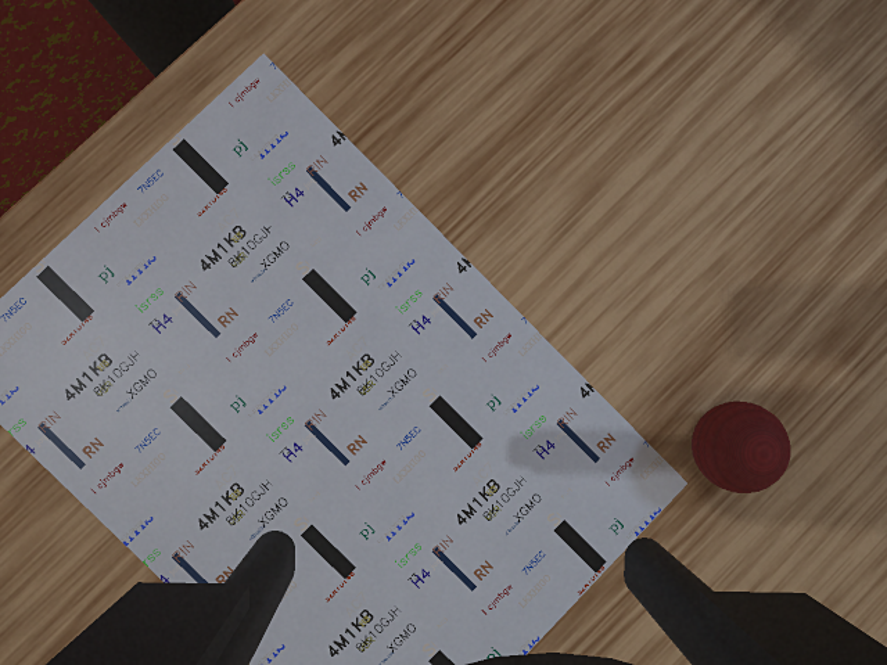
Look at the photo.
How far ahead along the tool axis is the ball from the TCP (meters)? Reply in plain English.
Only counting the approach direction, the ball is forward of the fingertip plane by 0.128m.
Please find the distance between the sheet of paper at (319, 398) and the gripper's fingertips. (Unit: meters) Reply in plain English.
The separation between the fingertips and the sheet of paper measures 0.173m.
Euclidean distance, fingertips → pixel (480, 457) (meters)? Reply in plain English.
Measured at the fingertips, my distance to pixel (480, 457) is 0.165m.
What's the z-distance of pixel (848, 478) from the camera (meters)? Reply in plain English.
The estimated depth of pixel (848, 478) from the camera is 0.345m.
